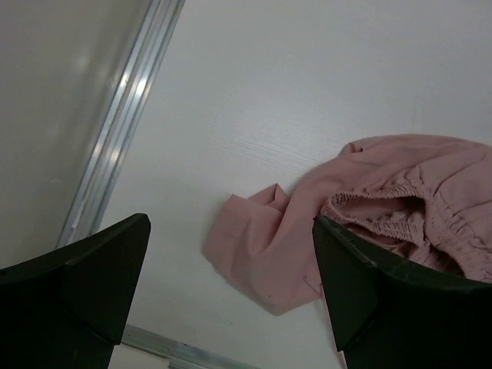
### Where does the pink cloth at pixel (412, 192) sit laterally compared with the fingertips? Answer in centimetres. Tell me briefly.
Best guess: 22.4 centimetres right.

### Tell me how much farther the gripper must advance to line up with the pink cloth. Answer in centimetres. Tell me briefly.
About 15.7 centimetres, forward only.

